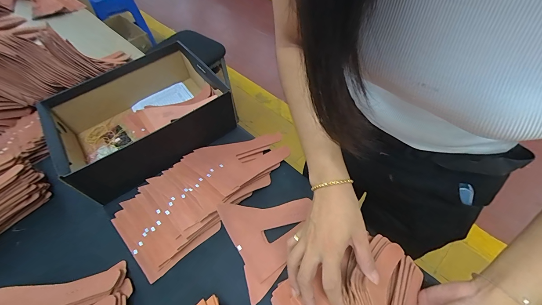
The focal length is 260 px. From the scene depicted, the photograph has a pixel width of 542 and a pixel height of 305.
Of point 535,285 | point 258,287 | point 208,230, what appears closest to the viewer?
point 535,285

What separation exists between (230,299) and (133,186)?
0.991ft

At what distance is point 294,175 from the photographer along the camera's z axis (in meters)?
0.538

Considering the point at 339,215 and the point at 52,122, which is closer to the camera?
the point at 339,215

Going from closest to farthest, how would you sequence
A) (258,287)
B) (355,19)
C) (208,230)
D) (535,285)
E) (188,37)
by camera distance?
(355,19) < (535,285) < (258,287) < (208,230) < (188,37)

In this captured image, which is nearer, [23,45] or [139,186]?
[139,186]

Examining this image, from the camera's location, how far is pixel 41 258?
486 millimetres

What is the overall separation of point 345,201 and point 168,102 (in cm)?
54.6

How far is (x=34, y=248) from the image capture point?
49.2 cm

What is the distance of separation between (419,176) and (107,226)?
0.563 metres

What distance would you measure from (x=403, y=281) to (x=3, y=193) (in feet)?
2.257

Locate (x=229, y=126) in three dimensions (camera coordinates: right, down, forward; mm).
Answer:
(-96, -60, 617)

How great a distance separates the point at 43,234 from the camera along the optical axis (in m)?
0.507

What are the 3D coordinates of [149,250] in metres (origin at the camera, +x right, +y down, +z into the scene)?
(-0.213, 0.172, 0.466)

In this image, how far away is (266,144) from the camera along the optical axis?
590mm

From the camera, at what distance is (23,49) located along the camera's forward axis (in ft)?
2.291

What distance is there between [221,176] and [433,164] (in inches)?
14.06

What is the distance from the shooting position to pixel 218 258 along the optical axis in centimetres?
45.6

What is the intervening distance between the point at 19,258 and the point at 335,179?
1.908 feet

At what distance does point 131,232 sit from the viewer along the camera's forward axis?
482 millimetres

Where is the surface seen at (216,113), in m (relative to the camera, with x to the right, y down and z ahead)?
(-0.116, -0.082, 0.560)

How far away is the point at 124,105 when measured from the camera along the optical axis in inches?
26.95

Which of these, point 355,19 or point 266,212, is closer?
point 355,19
